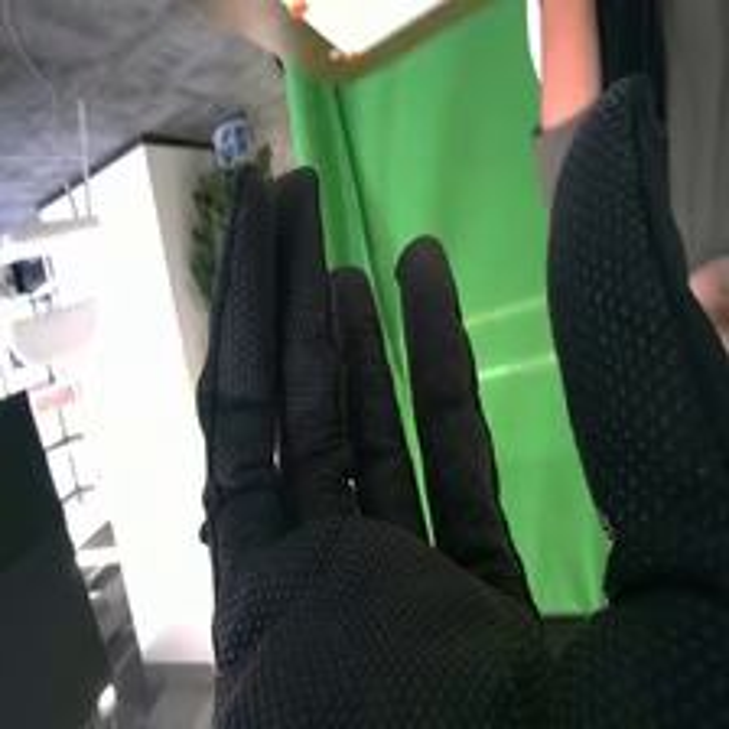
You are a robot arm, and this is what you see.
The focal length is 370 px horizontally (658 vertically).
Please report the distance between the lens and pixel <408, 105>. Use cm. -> That's 123.9 centimeters.
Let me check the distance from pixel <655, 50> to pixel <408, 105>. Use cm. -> Approximately 77.5 centimeters.
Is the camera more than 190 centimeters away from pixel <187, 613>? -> Yes.
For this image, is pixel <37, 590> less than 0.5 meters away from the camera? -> No.
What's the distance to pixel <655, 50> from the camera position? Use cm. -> Approximately 56.1 centimeters.
